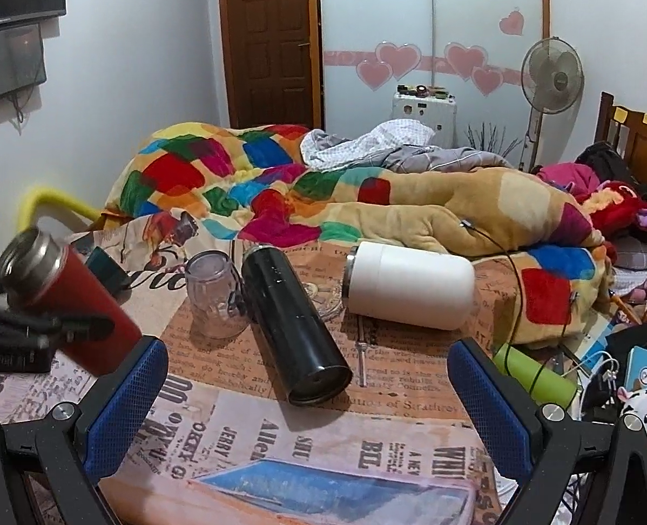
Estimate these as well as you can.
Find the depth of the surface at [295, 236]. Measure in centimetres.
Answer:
69.6
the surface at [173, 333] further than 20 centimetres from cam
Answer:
yes
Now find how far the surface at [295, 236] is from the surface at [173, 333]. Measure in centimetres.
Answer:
37.2
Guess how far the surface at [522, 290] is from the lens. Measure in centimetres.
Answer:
52.2
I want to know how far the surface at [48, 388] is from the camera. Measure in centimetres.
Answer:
29.1
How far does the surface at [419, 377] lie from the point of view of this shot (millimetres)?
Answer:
321
